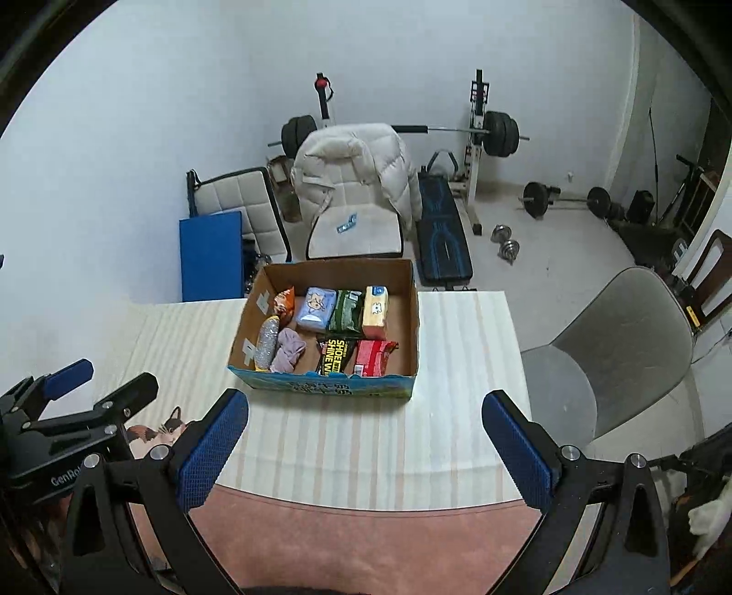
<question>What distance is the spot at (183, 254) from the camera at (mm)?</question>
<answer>about 1009 millimeters</answer>
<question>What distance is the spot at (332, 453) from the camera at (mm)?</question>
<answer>about 460 millimeters</answer>
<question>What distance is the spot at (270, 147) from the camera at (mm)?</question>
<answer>about 1724 millimeters</answer>
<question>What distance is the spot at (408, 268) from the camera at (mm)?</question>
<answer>about 581 millimeters</answer>
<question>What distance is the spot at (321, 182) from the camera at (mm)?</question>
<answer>about 1275 millimeters</answer>
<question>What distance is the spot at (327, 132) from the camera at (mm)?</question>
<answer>about 1151 millimeters</answer>
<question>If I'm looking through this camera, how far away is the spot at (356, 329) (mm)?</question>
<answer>about 572 millimeters</answer>
